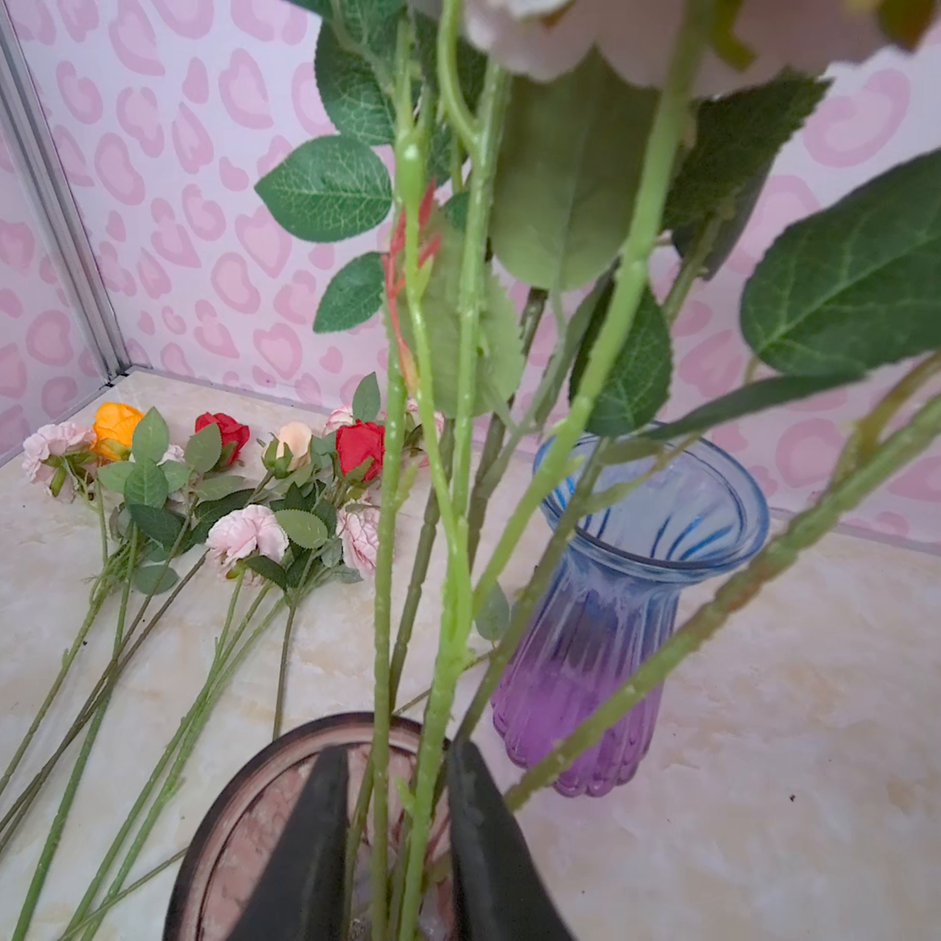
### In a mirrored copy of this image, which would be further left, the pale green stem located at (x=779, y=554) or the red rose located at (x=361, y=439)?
the pale green stem

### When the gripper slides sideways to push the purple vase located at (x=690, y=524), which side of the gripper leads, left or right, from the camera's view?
right

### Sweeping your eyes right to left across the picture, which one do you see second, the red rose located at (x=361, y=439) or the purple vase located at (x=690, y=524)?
the red rose

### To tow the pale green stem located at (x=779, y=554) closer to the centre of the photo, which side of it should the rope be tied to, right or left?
left

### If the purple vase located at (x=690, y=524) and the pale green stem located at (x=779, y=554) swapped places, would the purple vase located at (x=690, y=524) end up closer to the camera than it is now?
yes

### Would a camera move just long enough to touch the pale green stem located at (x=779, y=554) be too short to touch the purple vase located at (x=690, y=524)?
yes

